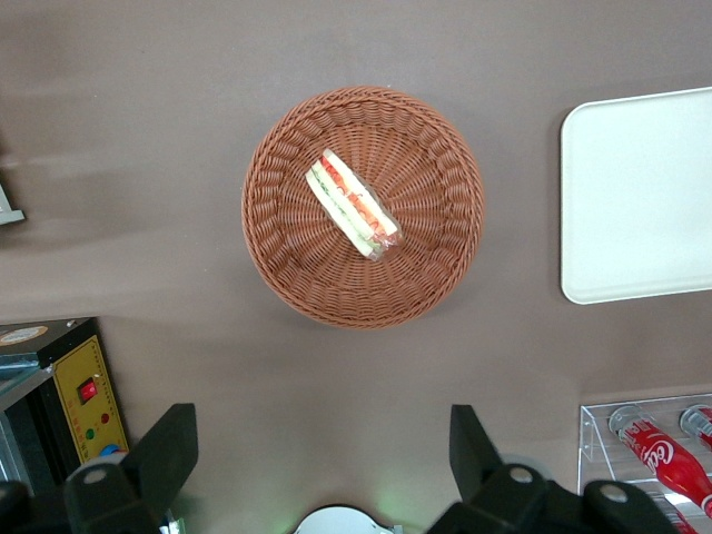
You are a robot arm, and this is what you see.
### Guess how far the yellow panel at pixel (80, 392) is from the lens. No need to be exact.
The depth is 22 in.

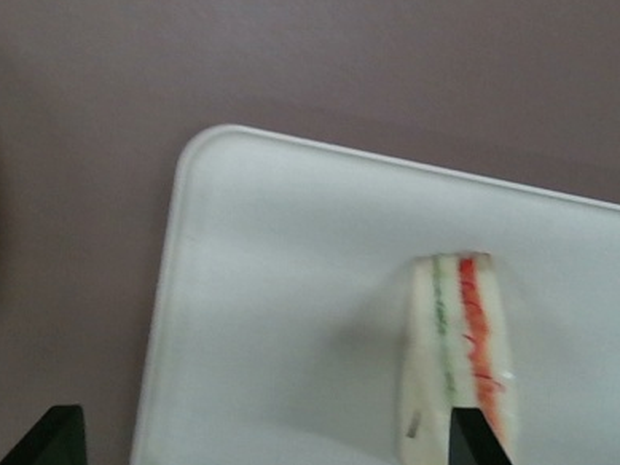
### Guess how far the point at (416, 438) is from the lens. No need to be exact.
The depth is 14 in.

